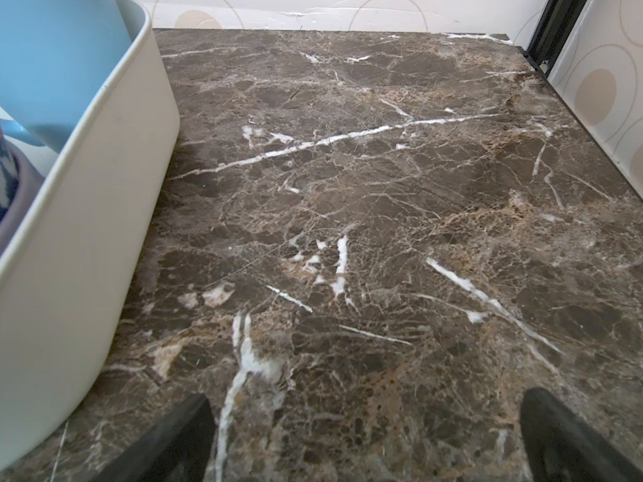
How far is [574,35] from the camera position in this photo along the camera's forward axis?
336mm

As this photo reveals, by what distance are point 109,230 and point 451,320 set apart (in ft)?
0.572

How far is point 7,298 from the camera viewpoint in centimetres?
11.5

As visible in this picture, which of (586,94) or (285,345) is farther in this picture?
(586,94)

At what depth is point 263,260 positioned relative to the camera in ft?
0.653

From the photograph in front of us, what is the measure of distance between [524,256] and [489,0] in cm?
32.7

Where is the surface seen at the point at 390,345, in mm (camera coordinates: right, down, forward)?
(37, 51, 166)

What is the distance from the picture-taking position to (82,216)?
14.4 centimetres

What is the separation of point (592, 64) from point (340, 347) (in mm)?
409

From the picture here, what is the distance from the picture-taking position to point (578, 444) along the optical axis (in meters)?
0.065

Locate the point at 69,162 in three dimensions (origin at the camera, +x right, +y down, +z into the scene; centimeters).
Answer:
(-9.4, -2.8, 13.6)

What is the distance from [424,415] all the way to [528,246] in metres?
0.123

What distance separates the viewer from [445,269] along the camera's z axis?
0.187 meters

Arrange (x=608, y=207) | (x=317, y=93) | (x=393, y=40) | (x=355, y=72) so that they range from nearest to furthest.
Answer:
(x=608, y=207) < (x=317, y=93) < (x=355, y=72) < (x=393, y=40)

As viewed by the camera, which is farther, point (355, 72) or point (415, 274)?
point (355, 72)

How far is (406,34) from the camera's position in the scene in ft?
1.179

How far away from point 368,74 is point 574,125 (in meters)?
0.200

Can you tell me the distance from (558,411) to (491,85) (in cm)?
31.4

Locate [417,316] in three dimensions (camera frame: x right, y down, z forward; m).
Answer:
(0.055, 0.039, 0.173)

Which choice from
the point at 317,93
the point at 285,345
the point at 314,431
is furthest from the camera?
the point at 317,93

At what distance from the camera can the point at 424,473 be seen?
0.136 meters

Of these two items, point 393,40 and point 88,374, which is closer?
point 88,374

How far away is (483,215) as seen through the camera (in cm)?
20.7
